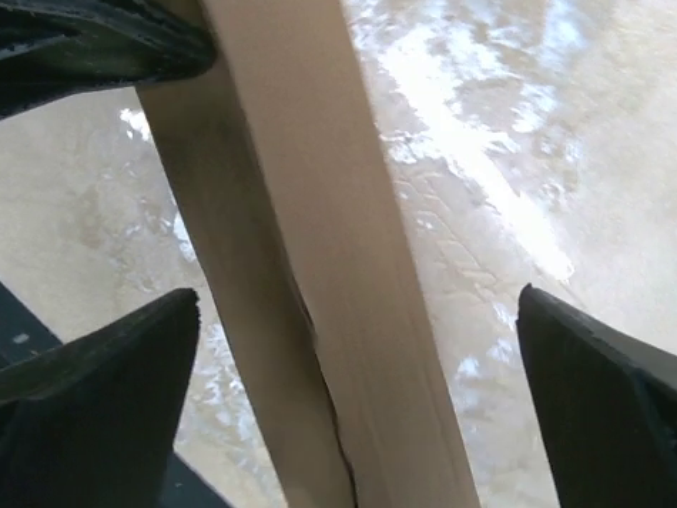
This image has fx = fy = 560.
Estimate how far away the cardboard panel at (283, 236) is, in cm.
13.9
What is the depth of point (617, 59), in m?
0.223
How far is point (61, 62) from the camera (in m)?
0.105
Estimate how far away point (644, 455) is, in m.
0.082
